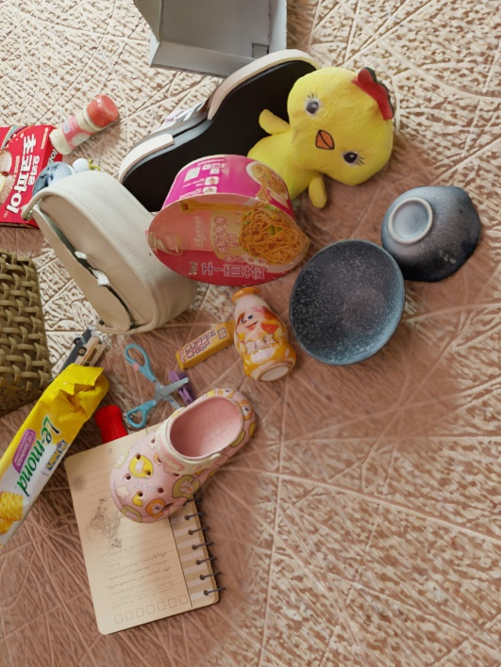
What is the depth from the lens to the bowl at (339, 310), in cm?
93.1
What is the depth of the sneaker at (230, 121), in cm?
108.3
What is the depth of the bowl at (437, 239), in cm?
90.4
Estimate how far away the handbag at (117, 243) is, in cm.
108.7
